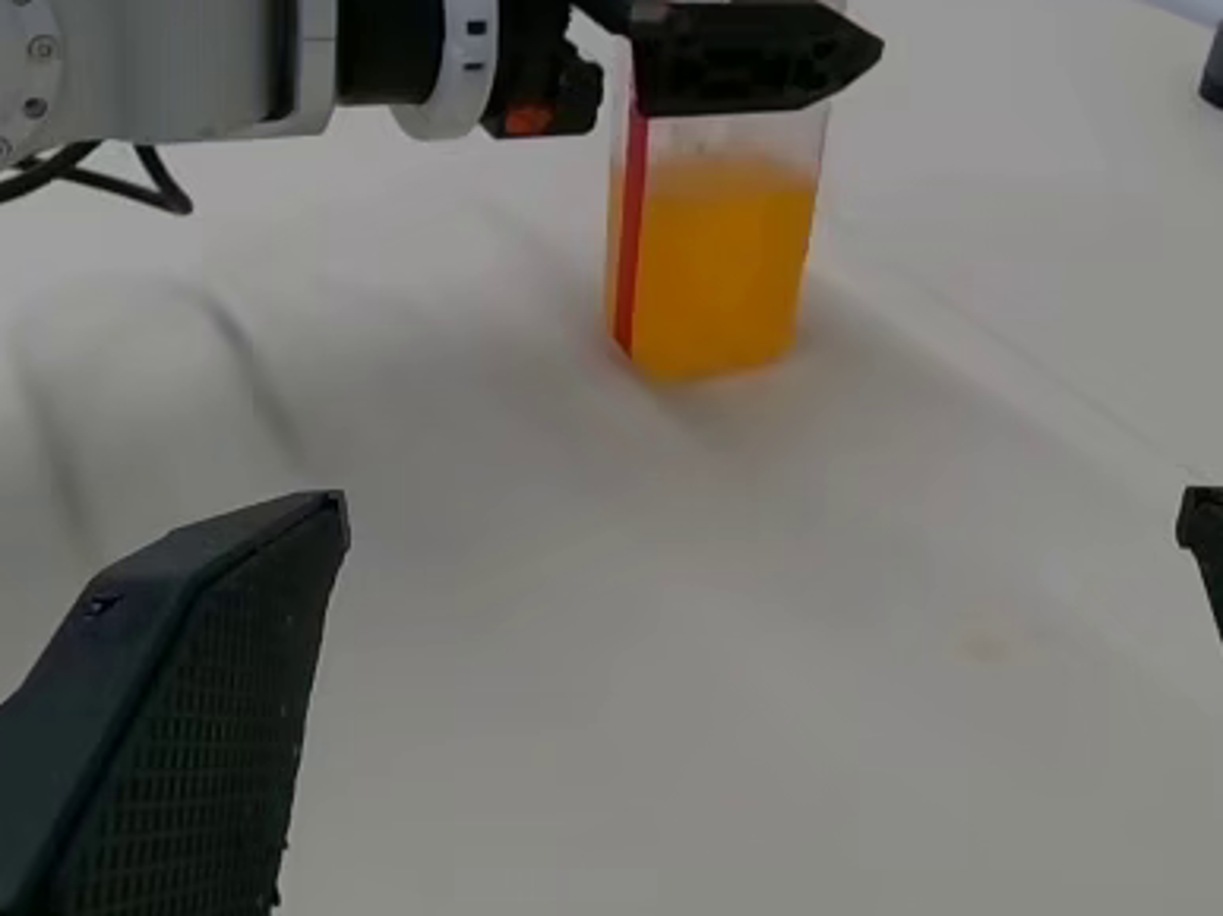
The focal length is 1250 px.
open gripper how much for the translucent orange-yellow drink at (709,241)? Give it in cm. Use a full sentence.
A grasp on the translucent orange-yellow drink at (709,241) requires a jaw opening of about 5.5 cm.
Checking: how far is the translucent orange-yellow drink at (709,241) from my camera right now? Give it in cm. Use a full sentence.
The image puts the translucent orange-yellow drink at (709,241) at a depth of 33.6 cm.
